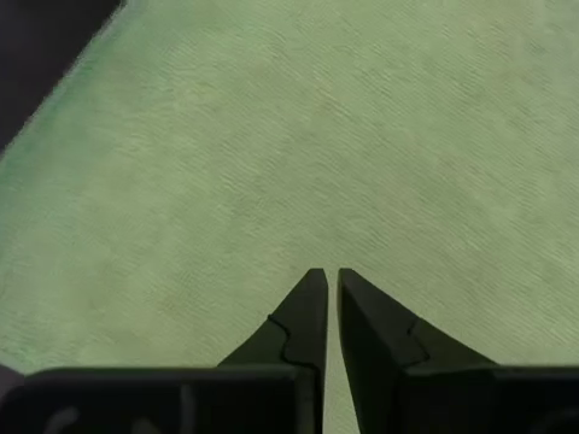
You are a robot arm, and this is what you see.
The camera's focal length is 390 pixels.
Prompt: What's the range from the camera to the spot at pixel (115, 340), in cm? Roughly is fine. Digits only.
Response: 15

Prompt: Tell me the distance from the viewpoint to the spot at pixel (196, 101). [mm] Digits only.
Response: 163

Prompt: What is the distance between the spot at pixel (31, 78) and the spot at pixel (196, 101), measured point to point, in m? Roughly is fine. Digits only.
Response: 0.07

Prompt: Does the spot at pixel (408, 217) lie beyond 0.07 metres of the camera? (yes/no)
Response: yes

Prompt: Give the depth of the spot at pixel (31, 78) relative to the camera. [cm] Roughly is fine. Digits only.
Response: 16

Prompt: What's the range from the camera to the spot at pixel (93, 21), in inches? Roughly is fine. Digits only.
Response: 6

